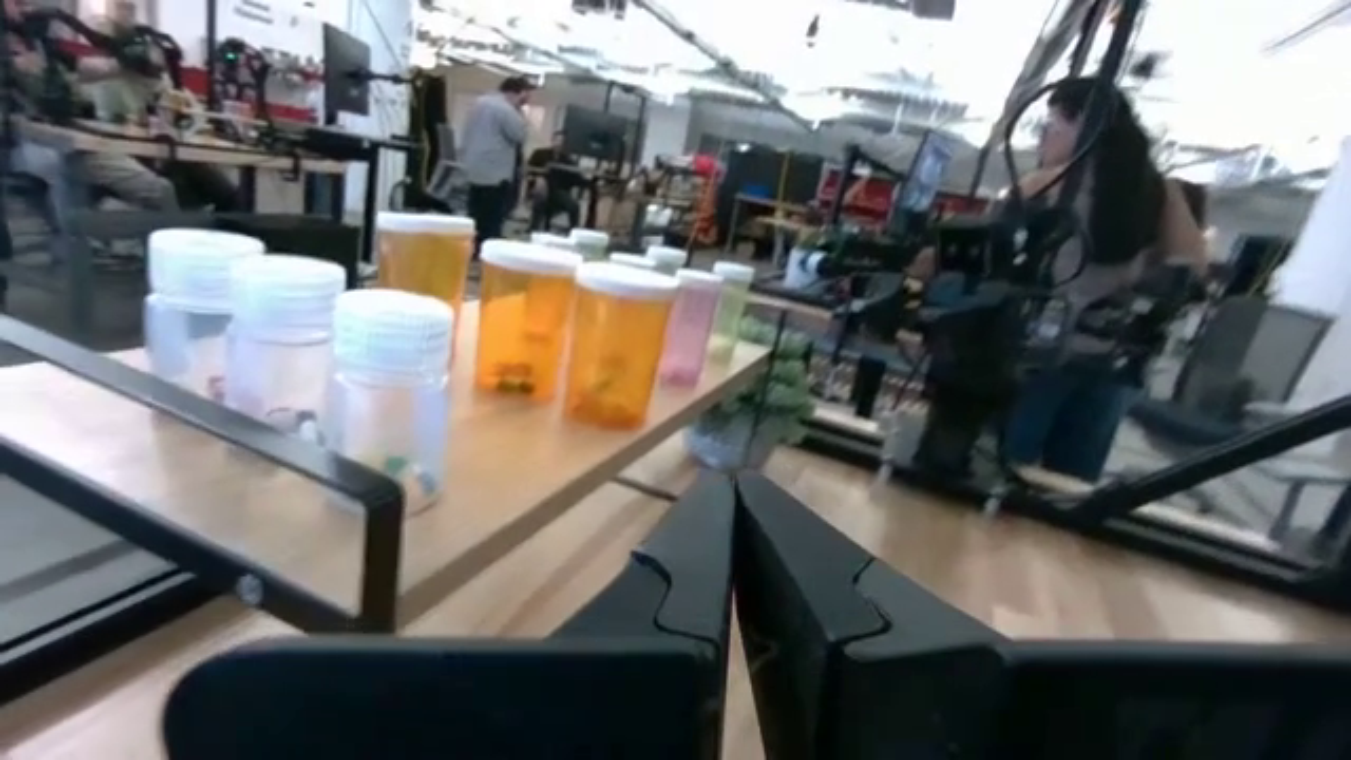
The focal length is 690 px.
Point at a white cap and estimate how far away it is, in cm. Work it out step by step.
Pixel: (195, 256)
Edges: (196, 306), (208, 232)
Size in pixels = √((208 − 196)² + (306 − 232)²) = 75 px
Actual size ≈ 2.6 cm
Distance = focal length × actual size / size in pixels = 690 × 2.6 / 75 = 23.9 cm
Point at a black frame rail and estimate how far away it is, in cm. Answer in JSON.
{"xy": [226, 571], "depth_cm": 17.3}
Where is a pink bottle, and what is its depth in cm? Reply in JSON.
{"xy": [701, 283], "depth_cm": 38.1}
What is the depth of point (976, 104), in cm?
385.5
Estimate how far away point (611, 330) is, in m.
0.288
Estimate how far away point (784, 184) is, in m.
4.024
